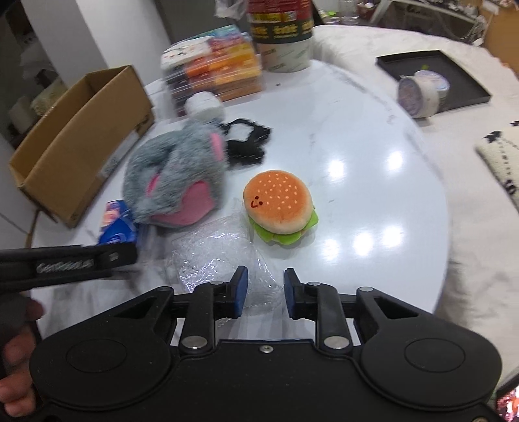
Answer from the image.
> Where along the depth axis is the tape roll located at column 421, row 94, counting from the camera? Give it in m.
About 0.518 m.
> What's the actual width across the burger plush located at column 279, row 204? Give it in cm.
About 4.8 cm.
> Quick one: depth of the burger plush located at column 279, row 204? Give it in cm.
Estimated at 17.0 cm.
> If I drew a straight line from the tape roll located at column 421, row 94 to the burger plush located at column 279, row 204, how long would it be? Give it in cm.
Roughly 64.6 cm.
